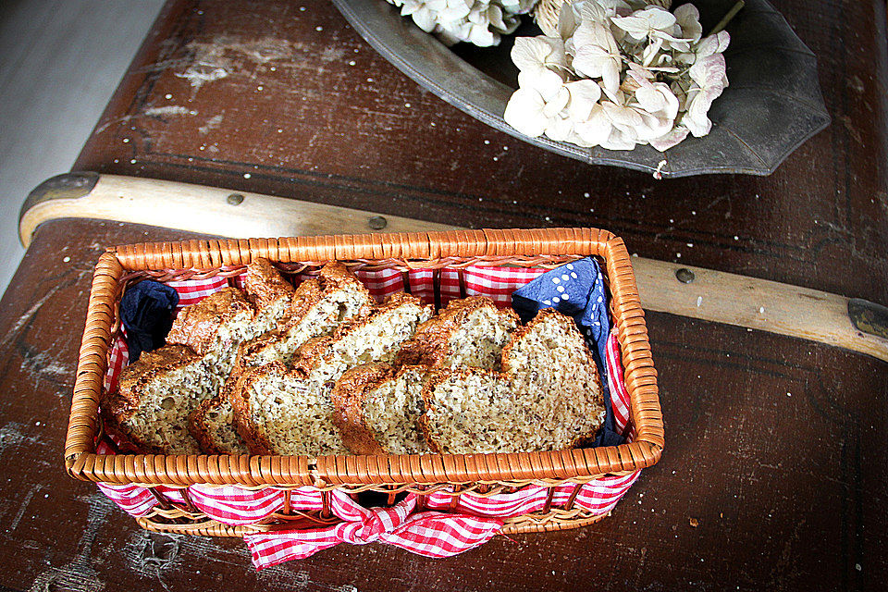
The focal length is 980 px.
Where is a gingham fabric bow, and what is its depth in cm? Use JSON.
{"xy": [376, 530], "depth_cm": 51.5}
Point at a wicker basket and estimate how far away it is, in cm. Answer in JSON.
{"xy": [361, 469], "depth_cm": 47.3}
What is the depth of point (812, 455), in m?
0.596
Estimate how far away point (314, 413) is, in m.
0.530
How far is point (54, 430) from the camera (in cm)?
60.0
